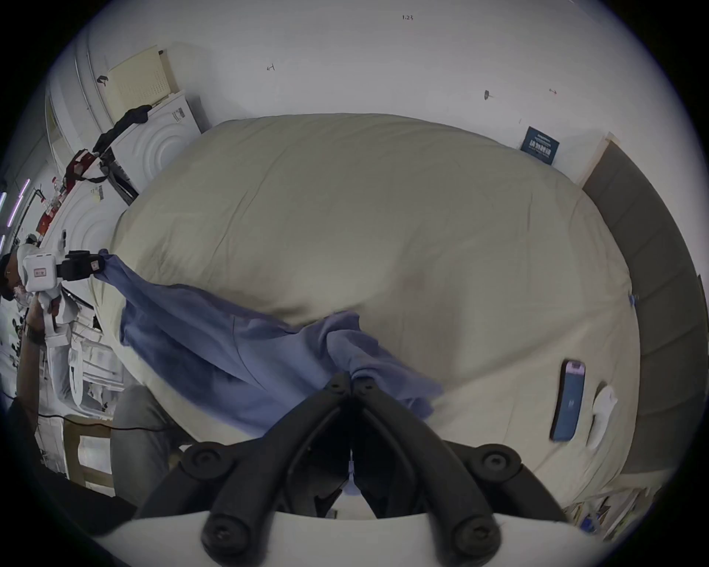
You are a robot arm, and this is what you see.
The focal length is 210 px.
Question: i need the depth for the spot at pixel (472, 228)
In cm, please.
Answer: 36.2

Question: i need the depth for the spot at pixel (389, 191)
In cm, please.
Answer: 41.5

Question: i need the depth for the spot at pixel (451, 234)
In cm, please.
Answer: 35.7

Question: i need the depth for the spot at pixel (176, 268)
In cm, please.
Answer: 36.1

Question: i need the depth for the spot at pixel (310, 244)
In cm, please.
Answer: 36.1

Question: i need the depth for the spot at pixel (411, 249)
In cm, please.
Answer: 34.6

